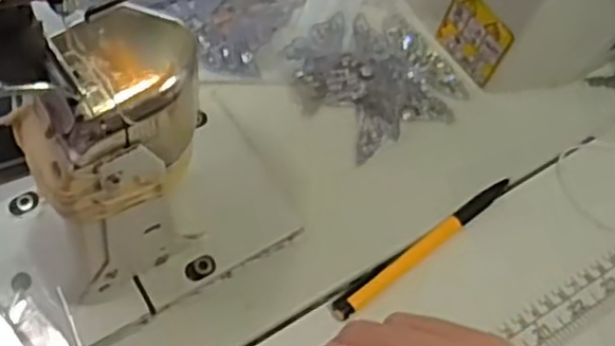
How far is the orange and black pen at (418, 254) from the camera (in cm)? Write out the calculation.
Edges: (334, 316), (509, 179)
Real span across the view ≈ 12.9 cm
Span in the image = √((509 − 334)² + (316 − 179)²) = 222 px
Focal length ≈ 770 px
Depth = focal length × real span / span in the image = 770 × 12.9 / 222 = 44.7 cm
